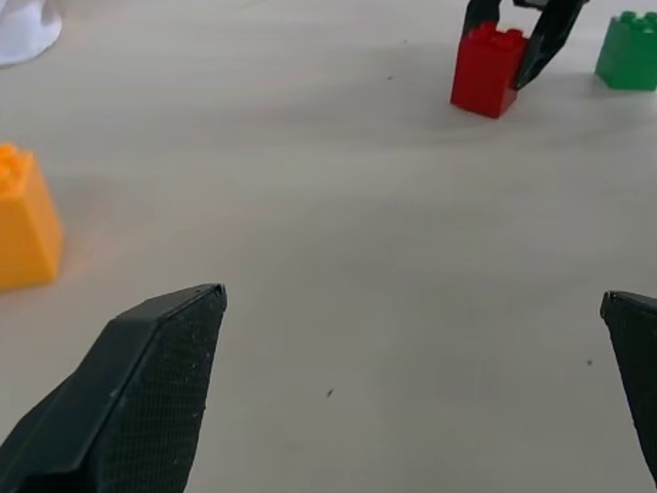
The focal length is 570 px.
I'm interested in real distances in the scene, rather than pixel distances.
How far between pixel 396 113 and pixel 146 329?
27.3cm

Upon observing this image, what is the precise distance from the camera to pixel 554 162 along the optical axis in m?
0.280

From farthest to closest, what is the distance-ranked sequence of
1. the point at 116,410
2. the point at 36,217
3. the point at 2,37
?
the point at 2,37, the point at 36,217, the point at 116,410

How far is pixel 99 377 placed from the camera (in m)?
0.067

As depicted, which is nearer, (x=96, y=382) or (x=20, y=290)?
(x=96, y=382)

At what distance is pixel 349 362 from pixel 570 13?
0.269 meters

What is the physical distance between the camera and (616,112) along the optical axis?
32.9 cm

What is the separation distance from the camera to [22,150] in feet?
0.984

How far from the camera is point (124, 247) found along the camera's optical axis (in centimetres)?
23.0

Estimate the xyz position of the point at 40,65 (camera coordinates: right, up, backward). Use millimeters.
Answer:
(-194, 123, -401)

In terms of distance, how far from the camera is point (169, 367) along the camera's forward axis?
7.6 centimetres

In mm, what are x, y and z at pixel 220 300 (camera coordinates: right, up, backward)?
(-19, -10, -103)

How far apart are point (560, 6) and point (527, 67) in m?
0.043

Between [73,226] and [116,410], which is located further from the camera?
[73,226]

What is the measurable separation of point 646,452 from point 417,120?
26.0cm

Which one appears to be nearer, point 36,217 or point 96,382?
point 96,382

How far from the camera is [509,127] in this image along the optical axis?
31.2cm

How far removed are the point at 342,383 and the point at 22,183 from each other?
124mm

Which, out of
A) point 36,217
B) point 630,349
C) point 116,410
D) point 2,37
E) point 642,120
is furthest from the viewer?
point 2,37

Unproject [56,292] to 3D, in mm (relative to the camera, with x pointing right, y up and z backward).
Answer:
(-98, -17, -210)

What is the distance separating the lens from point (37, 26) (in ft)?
1.336

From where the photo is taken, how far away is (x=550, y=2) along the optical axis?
0.330 meters

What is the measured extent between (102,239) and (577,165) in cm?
22.5
